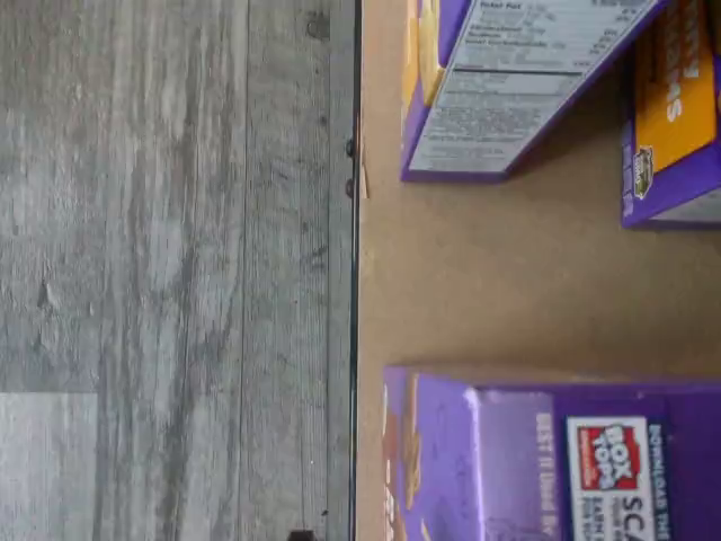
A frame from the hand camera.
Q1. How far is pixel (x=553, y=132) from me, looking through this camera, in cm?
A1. 31.9 cm

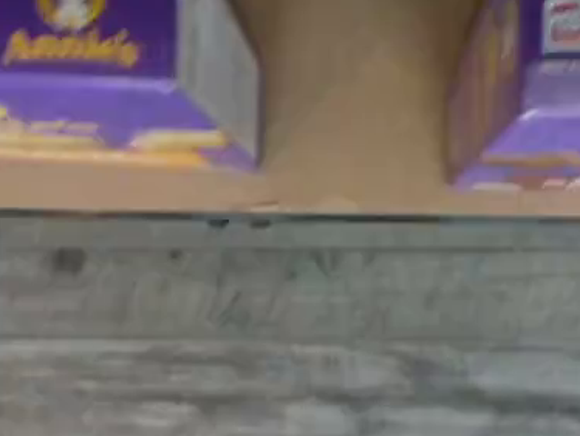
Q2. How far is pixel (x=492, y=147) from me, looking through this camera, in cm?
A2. 27.7 cm

